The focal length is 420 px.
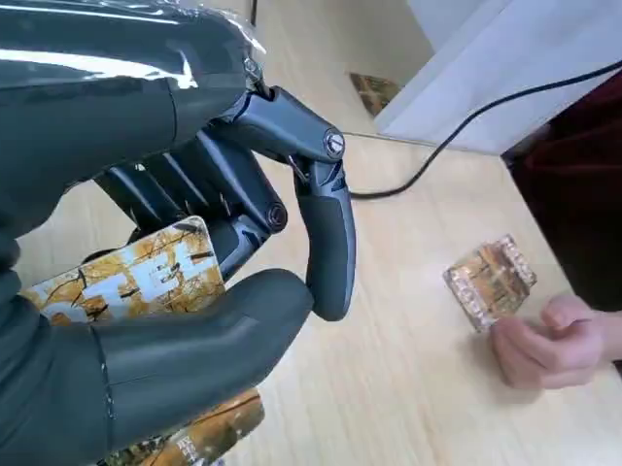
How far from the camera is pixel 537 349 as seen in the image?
29.2cm

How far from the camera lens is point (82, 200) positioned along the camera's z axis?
21.9 centimetres

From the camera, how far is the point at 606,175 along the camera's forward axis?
1.763ft

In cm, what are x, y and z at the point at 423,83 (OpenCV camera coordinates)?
(9.2, -12.3, 33.9)

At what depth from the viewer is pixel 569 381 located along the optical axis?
0.301 metres

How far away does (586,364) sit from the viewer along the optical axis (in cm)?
29.5

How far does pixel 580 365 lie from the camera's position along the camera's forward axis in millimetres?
293

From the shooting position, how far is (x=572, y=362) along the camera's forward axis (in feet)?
0.945

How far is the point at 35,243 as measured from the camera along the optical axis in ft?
0.653

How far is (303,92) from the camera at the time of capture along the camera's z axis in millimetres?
355
